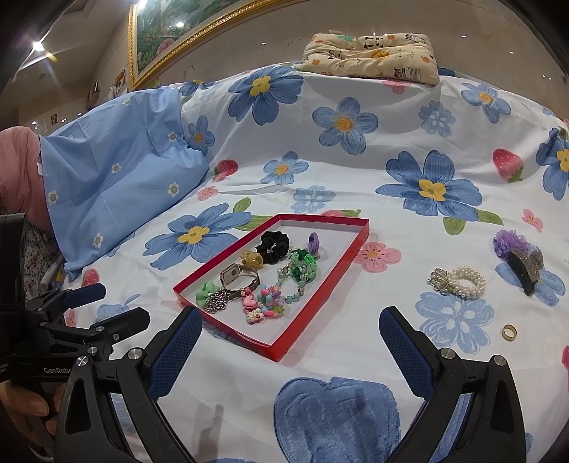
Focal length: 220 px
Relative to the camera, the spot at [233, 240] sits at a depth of 455mm.
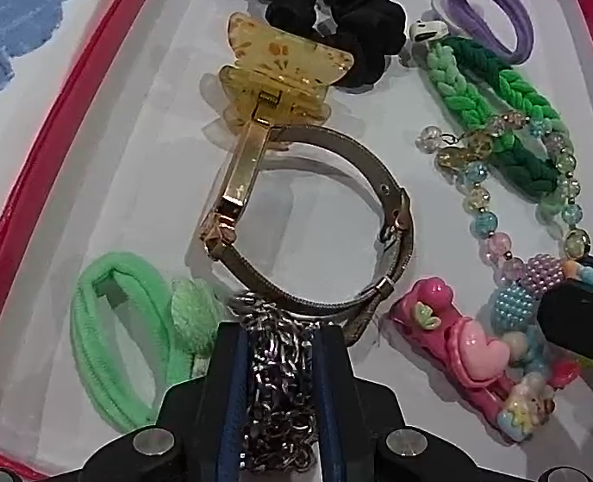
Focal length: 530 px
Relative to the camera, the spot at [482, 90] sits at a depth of 200mm.
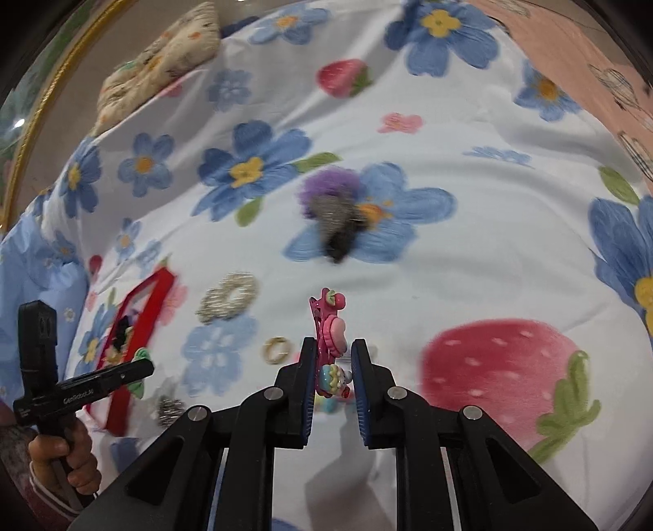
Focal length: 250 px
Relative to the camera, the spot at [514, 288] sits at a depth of 144mm.
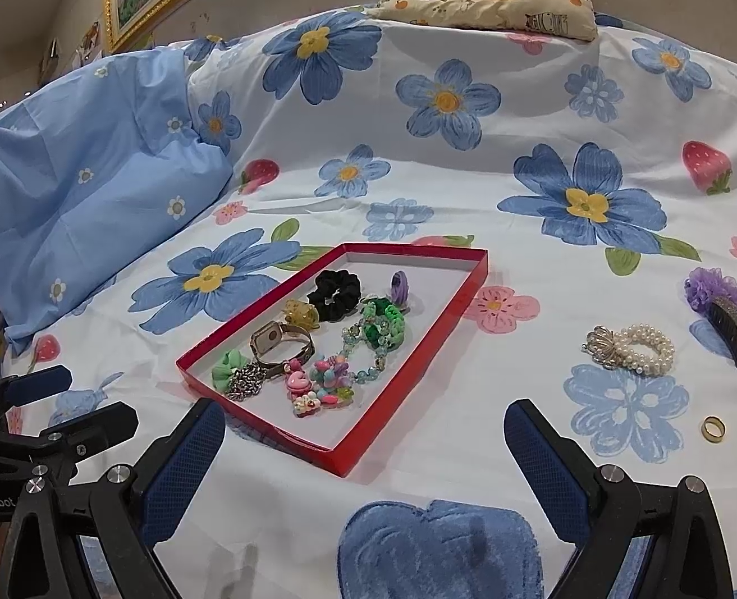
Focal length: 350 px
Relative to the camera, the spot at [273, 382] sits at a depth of 294mm.
